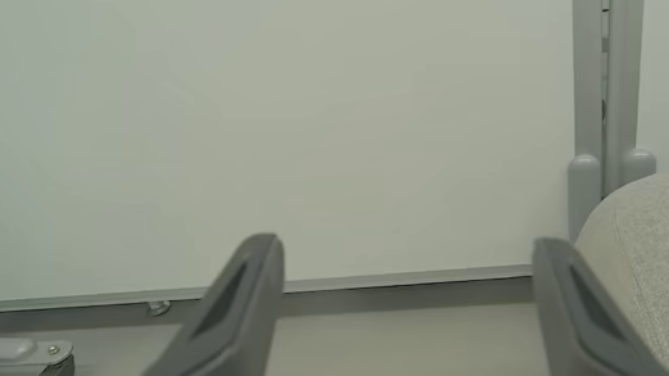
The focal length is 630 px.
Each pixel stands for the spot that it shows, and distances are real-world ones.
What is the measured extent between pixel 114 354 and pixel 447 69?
0.659 meters

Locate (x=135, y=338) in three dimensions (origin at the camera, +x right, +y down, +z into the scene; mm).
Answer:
(-313, 239, 1012)

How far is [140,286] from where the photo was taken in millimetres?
973

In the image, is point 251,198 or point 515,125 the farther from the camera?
point 251,198

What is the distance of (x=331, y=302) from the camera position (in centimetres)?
98.8

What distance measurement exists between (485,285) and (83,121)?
0.616m

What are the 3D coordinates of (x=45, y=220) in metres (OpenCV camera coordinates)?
(-0.419, 0.048, 0.944)

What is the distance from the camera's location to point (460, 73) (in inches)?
29.28

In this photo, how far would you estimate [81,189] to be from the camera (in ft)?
2.981

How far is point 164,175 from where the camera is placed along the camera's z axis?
0.876m

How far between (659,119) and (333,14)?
406mm

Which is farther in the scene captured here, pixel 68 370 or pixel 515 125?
pixel 68 370

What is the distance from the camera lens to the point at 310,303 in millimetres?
999

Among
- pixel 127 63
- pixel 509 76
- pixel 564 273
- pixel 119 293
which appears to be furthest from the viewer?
pixel 119 293

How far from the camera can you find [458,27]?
2.366ft

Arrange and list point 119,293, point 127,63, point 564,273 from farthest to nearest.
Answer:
point 119,293
point 127,63
point 564,273

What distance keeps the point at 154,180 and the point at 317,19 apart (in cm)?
32.4

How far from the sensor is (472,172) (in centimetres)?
79.7

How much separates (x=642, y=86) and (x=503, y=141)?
0.173 metres

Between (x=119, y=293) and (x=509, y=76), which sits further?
(x=119, y=293)

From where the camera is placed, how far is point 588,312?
0.090 m

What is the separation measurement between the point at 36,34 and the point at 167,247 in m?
0.329

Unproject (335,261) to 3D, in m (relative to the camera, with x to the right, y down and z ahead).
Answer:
(0.002, 0.105, 0.893)
